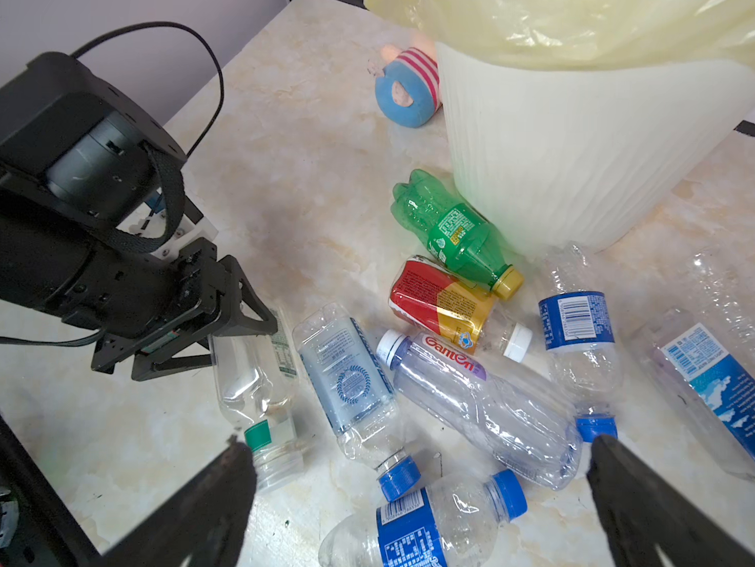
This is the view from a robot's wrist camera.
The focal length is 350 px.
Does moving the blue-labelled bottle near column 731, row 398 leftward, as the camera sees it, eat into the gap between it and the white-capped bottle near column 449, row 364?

Yes.

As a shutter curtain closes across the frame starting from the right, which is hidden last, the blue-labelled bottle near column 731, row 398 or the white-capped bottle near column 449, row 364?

The white-capped bottle.

